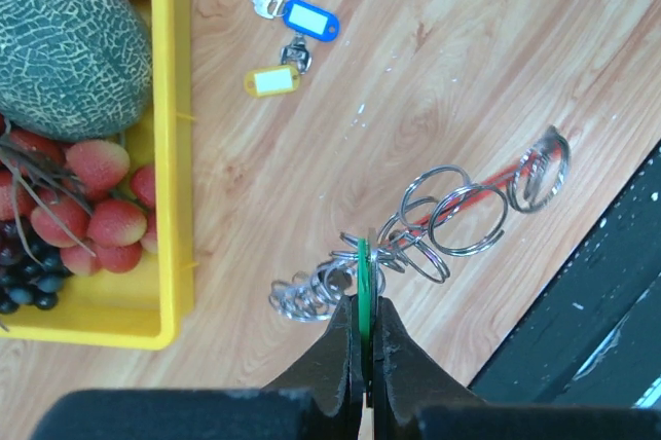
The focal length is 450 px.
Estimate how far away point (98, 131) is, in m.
0.32
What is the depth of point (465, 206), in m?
0.37
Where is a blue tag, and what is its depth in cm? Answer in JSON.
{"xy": [310, 21], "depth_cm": 35.8}
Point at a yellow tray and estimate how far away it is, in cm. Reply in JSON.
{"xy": [119, 310], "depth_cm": 40.4}
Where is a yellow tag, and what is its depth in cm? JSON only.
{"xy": [271, 81], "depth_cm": 36.9}
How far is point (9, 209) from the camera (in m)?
0.32
